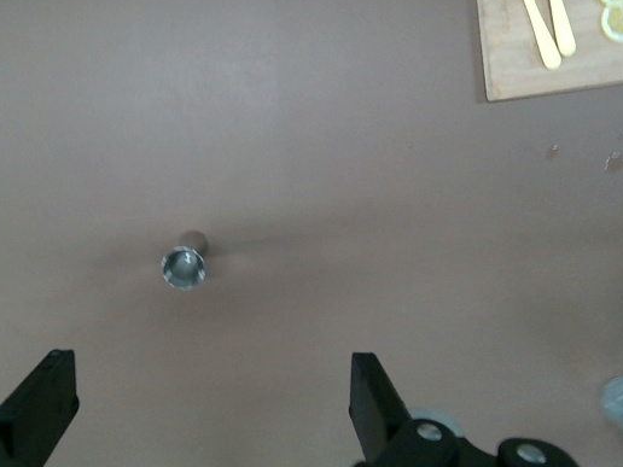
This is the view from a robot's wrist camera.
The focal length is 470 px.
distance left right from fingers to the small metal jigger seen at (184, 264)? left by 6.1 cm
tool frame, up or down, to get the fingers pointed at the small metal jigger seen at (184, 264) down
